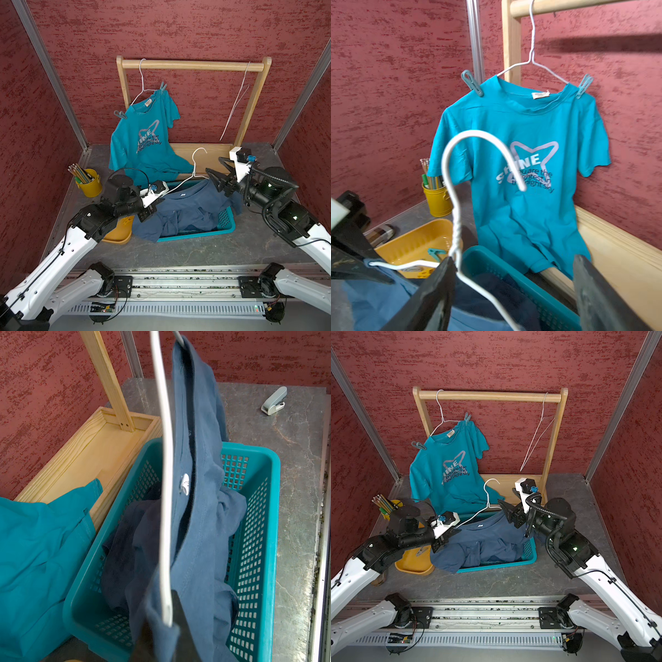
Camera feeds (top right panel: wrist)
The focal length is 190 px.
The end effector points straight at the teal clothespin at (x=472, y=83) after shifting 0.084 metres left and 0.052 metres up.
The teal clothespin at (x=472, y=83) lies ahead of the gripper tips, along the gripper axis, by 0.348 metres.
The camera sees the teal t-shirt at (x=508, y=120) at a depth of 0.448 metres.
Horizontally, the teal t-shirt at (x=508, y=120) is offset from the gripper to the left.
